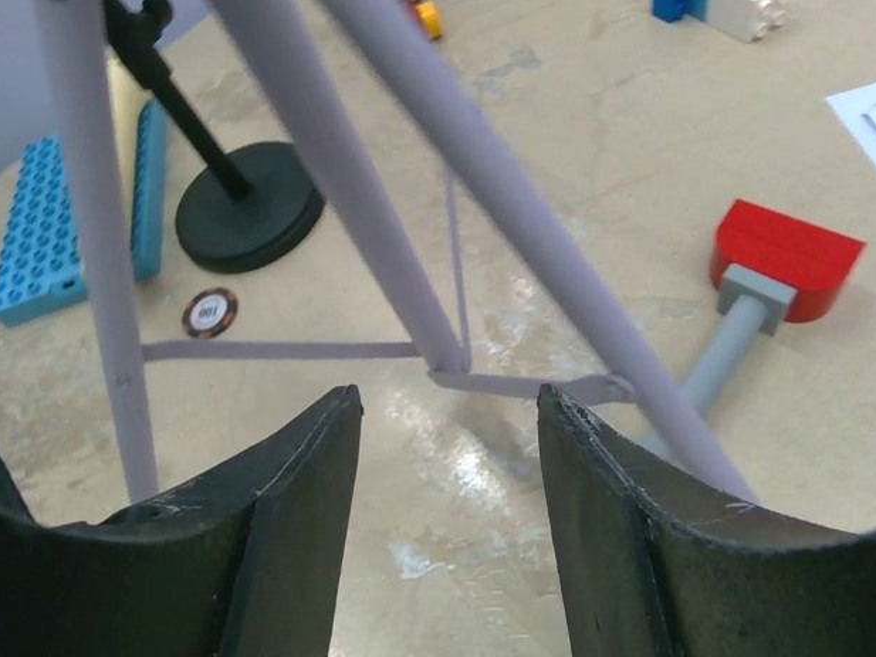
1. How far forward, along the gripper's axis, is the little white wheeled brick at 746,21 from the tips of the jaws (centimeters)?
34.8 centimeters
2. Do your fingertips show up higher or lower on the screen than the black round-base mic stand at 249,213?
Lower
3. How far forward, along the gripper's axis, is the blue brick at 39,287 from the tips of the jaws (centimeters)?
23.9 centimeters
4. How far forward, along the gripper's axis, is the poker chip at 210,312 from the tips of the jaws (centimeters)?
20.5 centimeters
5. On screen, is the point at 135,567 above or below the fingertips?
Below
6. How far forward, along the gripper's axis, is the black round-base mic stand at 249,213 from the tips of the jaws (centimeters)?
26.8 centimeters
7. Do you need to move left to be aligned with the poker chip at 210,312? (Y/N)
Y
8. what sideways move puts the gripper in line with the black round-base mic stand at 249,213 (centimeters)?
Left 13.7 centimeters
